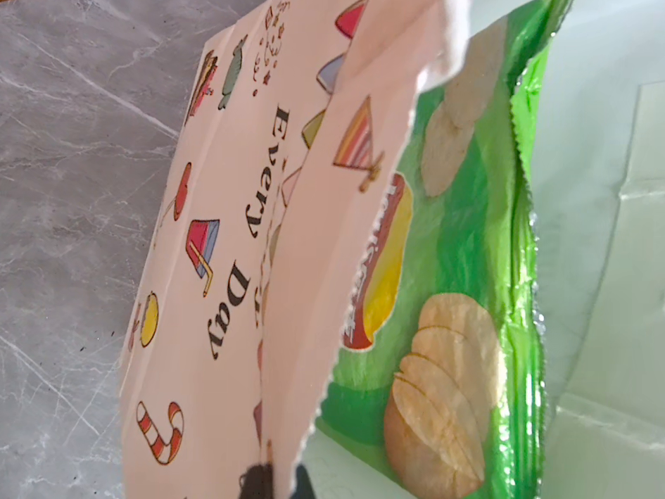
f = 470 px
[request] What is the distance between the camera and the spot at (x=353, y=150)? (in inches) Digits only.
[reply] 3.5
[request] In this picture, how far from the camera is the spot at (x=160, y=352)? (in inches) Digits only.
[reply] 6.8
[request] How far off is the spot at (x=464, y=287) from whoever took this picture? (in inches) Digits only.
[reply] 6.5
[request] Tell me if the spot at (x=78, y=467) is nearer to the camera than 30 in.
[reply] yes
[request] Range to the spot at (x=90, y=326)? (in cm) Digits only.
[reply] 35.5
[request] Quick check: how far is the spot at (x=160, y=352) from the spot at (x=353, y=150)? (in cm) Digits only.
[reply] 12.1
